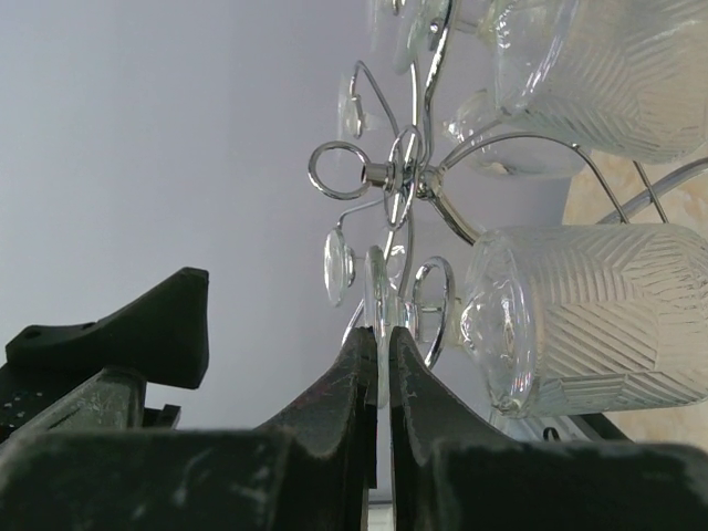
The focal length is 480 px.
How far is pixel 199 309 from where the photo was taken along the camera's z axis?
0.830 feet

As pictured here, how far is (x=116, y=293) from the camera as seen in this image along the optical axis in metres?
0.654

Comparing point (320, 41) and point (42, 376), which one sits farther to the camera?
point (320, 41)

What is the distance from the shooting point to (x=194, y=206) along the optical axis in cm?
63.7

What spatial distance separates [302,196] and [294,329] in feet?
0.635

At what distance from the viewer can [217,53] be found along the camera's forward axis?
0.589m

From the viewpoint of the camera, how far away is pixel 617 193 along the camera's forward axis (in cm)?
53.2

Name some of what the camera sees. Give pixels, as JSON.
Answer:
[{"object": "wine glass", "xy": [602, 321]}]

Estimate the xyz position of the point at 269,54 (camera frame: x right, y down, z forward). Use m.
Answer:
(-0.102, -0.258, 0.596)

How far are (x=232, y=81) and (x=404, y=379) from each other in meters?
0.582

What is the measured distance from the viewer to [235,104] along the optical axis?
60.8 cm

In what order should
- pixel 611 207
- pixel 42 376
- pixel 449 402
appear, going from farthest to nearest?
pixel 611 207, pixel 42 376, pixel 449 402

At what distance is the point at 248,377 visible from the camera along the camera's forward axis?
28.24 inches

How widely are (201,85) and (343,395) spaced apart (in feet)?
1.938

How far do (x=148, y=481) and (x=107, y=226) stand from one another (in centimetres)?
66.9

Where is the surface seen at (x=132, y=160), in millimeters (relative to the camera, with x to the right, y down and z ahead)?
(-270, -128, 611)

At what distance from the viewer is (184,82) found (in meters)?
0.593

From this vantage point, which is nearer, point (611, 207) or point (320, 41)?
point (611, 207)
